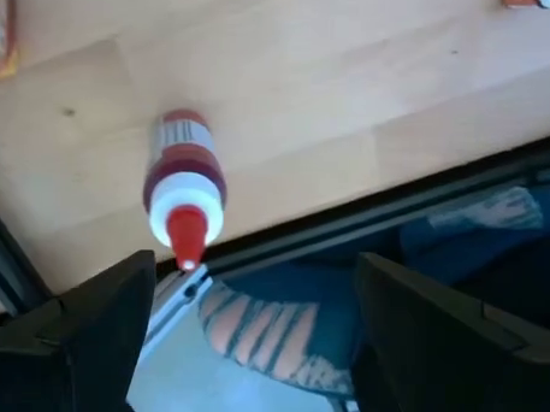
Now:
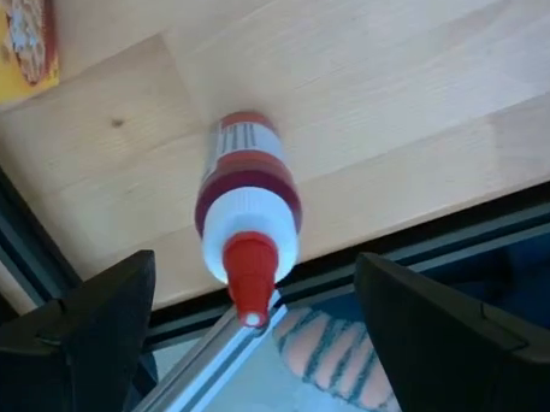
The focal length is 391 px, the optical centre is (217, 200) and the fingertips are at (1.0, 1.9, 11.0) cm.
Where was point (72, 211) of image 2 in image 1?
[19, 190]
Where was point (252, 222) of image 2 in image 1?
[190, 198]
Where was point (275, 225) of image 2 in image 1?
[207, 202]
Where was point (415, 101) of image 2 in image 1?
[318, 111]
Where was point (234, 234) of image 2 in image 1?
[176, 207]
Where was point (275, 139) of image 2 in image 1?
[207, 134]
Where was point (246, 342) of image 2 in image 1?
[176, 309]
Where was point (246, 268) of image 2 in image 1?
[184, 233]
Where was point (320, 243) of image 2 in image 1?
[242, 223]
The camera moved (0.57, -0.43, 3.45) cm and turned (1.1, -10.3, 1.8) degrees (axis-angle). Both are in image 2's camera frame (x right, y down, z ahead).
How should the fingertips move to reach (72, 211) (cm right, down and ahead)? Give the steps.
Match in image 1: (19, 190)
Lens distortion: small
With the camera's turn undone = (19, 190) rotated by (-1.1, 10.3, -1.8) degrees = (101, 203)
Shift in x = 101 − 72 = 29 px
Pixels from centre = 101 − 217 = -116 px
Depth = (focal length × move right − pixels from centre × move ahead) ÷ shift = (391 × 0.57 − (-116) × 3.45) ÷ 29 = (222.87 − (-400.2)) ÷ 29 = 623.07 ÷ 29 = 21.5 cm
Right of the camera = (x − centre x) × depth ÷ focal length = (72 − 217) × 21.5 ÷ 391 = -8.0 cm
Down from the camera = (y − centre y) × depth ÷ focal length = (211 − 200) × 21.5 ÷ 391 = 0.6 cm
Offset = (right, down, depth) − fingertips = (-8.0, 0.6, 21.5) − (1.0, 1.9, 11.0) = (-9.0, -1.3, 10.5) cm
Between the fingers? no
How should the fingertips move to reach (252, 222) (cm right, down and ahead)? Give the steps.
Match in image 1: (190, 198)
Lens distortion: small
With the camera's turn undone = (190, 198) rotated by (-1.1, 10.3, -1.8) degrees = (261, 205)
Shift in y = 205 − 222 = -17 px
Pixels from centre = 205 − 200 = 5 px
Depth = (focal length × move down − pixels from centre × move ahead) ÷ shift = (391 × (-0.43) − 5 × 3.45) ÷ (-17) = (-168.13 − 17.25) ÷ (-17) = -185.38 ÷ (-17) = 10.9 cm
Right of the camera = (x − centre x) × depth ÷ focal length = (252 − 217) × 10.9 ÷ 391 = 1.0 cm
Down from the camera = (y − centre y) × depth ÷ focal length = (222 − 200) × 10.9 ÷ 391 = 0.6 cm
Offset = (right, down, depth) − fingertips = (1.0, 0.6, 10.9) − (1.0, 1.9, 11.0) = (0.0, -1.3, -0.1) cm
Between the fingers? maybe
